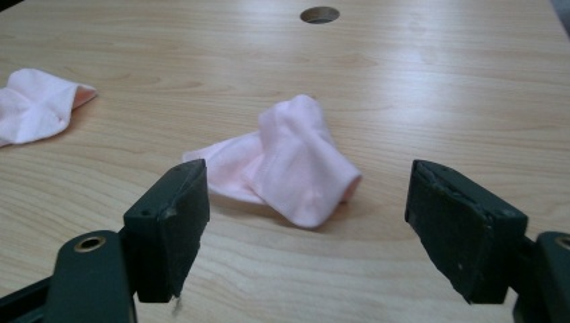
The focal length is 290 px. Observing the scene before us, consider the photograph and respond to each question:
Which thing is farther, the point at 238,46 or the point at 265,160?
the point at 238,46

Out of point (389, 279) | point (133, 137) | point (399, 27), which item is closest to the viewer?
point (389, 279)

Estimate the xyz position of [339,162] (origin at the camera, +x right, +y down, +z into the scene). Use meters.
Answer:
(0.032, 0.001, 0.169)

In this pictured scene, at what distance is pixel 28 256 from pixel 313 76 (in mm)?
256

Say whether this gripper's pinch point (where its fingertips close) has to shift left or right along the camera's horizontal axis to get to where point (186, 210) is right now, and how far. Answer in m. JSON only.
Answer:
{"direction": "left", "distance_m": 0.035}

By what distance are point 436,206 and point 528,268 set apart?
24mm

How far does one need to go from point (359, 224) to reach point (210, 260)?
3.59 inches

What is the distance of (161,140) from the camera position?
0.243 meters

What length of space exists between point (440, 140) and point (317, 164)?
0.101m

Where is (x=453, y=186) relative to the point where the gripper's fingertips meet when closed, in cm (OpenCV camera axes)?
(3.6, 0.0, -3.5)

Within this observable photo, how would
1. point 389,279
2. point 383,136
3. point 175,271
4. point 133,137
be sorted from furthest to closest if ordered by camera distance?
point 133,137 > point 383,136 > point 389,279 > point 175,271

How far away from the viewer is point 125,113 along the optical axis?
0.893ft

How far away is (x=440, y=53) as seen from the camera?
11.15 inches

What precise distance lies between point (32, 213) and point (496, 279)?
0.269 metres

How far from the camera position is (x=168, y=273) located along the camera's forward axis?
6.9 cm

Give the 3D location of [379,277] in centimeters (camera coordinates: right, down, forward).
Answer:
(5.1, 6.2, 15.5)

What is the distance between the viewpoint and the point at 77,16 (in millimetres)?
450

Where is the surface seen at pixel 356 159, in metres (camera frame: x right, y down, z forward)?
(0.052, -0.001, 0.208)

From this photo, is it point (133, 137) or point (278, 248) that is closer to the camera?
point (278, 248)

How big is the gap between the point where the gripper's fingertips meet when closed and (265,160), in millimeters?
86

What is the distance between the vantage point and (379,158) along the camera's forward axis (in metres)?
0.207

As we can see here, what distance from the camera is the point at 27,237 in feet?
0.638

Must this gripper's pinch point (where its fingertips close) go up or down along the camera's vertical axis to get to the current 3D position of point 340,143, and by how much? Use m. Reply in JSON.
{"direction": "up", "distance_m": 0.020}

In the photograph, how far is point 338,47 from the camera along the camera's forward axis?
1.010ft

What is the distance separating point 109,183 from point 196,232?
0.168 metres

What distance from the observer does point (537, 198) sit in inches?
6.90

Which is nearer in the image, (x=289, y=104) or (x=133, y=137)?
(x=289, y=104)
